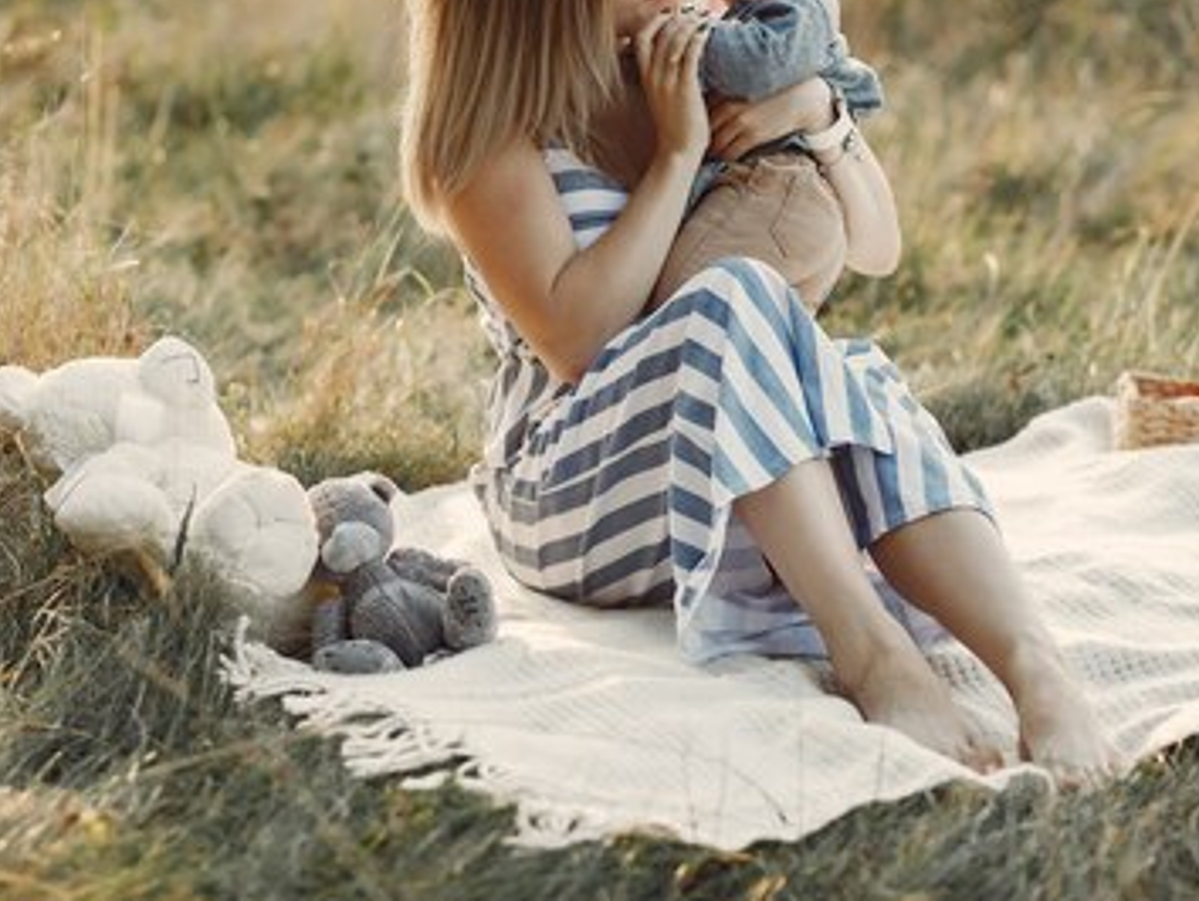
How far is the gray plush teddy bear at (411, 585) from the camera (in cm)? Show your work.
Edge pixels: (376, 475), (376, 673)
True size ~ 25.4 cm
Size in the image = 673 - 475 = 198 px
Focal length ~ 2710 px
Distance from the camera = focal length * true size / size in the image = 2710 * 25.4 / 198 = 347.6 cm
